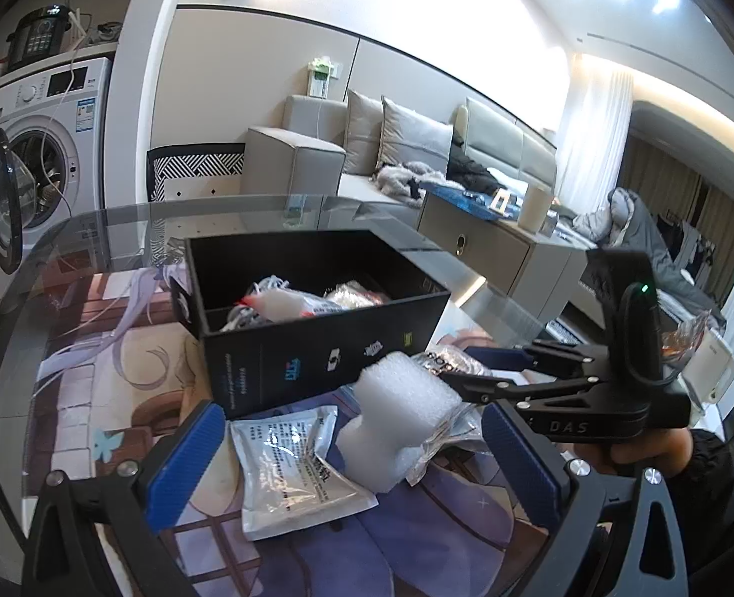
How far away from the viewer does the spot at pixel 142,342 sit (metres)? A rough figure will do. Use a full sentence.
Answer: Measured from the camera, the spot at pixel 142,342 is 0.20 m away.
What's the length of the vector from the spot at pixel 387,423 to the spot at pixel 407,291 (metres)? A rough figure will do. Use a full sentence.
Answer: The distance of the spot at pixel 387,423 from the spot at pixel 407,291 is about 0.17 m.
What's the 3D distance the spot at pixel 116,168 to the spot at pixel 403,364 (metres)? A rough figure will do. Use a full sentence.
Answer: The actual distance between the spot at pixel 116,168 and the spot at pixel 403,364 is close to 1.15 m.
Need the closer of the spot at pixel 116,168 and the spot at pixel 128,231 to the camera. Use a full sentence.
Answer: Checking the spot at pixel 116,168 against the spot at pixel 128,231, the one with less depth is the spot at pixel 128,231.
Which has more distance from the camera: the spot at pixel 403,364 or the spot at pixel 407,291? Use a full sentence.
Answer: From the camera's viewpoint, the farther of the spot at pixel 407,291 and the spot at pixel 403,364 is the spot at pixel 407,291.
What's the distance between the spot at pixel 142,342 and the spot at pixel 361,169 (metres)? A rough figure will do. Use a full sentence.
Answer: The distance of the spot at pixel 142,342 from the spot at pixel 361,169 is about 1.47 m.
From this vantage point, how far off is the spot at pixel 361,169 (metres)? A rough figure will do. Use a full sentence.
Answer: The camera sees the spot at pixel 361,169 at a depth of 1.48 m.
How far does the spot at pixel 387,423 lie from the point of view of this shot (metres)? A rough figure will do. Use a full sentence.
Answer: The distance between the lens and the spot at pixel 387,423 is 0.10 m.
